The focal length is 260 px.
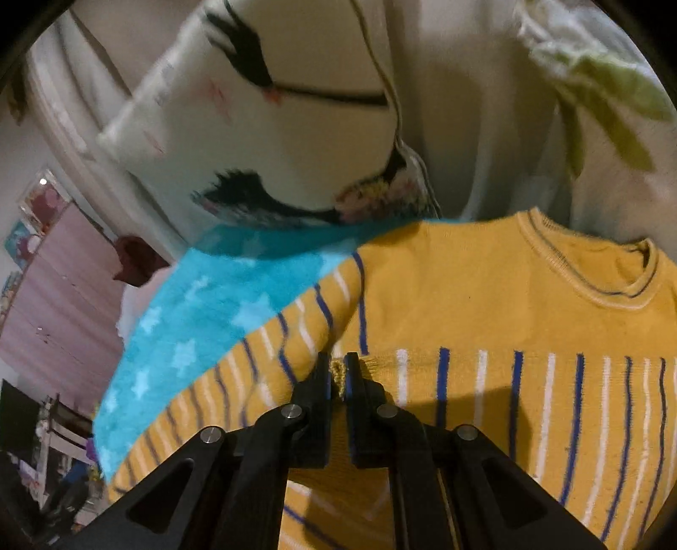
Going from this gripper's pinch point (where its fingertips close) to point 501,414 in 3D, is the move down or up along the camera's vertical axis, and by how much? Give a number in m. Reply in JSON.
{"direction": "down", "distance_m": 0.026}

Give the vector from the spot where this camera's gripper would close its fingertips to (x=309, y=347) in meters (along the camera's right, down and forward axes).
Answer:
(-0.018, 0.001, 0.041)

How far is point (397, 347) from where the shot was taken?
0.550 ft

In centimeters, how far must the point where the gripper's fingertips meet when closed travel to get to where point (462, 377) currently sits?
6.9

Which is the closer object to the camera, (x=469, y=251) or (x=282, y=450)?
(x=282, y=450)

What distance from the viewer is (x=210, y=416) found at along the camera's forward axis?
19.8cm

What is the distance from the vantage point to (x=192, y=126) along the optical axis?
13.8 centimetres

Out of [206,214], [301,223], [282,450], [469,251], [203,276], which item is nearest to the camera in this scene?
[282,450]

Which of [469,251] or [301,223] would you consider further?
[301,223]

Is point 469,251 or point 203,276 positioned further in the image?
point 203,276

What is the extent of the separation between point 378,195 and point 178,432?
0.969 feet

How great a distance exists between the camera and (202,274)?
358 mm

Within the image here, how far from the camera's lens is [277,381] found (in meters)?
0.15

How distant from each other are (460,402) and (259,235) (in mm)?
308

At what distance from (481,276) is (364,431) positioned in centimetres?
13.9

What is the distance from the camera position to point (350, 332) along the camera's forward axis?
19.0cm

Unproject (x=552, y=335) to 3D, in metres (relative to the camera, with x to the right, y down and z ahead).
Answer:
(0.130, 0.026, 0.114)

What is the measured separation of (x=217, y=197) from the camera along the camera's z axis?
0.23 metres

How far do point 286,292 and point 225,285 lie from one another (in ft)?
0.35

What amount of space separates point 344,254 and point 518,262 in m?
0.15

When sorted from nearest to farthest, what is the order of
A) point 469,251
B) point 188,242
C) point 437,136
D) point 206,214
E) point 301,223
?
point 469,251 → point 437,136 → point 301,223 → point 206,214 → point 188,242

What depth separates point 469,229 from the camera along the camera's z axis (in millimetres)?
183

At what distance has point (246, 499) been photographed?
0.04m

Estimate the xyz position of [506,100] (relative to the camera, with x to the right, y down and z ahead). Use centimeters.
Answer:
(13.2, -14.6, 12.6)

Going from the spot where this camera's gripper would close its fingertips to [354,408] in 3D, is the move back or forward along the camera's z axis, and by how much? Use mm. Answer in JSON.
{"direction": "back", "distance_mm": 48}

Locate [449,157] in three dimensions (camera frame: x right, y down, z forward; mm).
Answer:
(112, -130, 213)

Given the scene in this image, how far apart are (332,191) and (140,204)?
1.244ft
